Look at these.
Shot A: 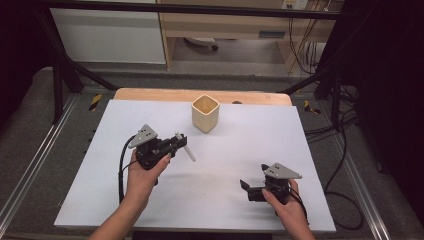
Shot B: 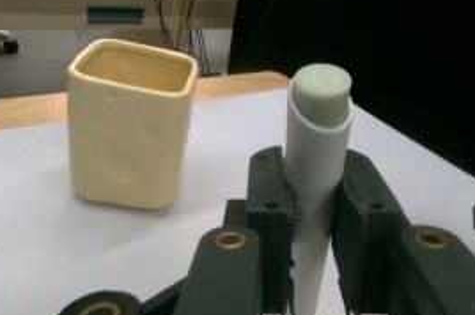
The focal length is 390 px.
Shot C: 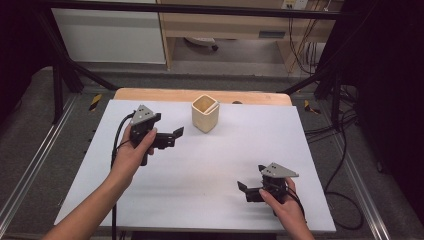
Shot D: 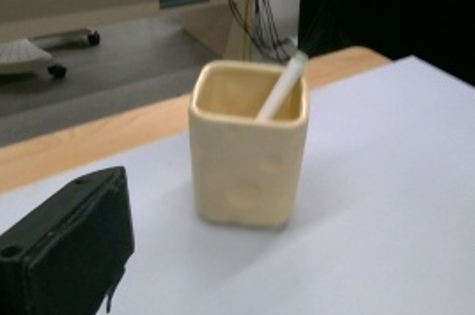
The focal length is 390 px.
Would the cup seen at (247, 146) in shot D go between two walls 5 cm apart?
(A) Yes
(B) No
B

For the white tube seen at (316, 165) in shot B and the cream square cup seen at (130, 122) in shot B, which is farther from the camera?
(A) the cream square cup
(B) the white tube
A

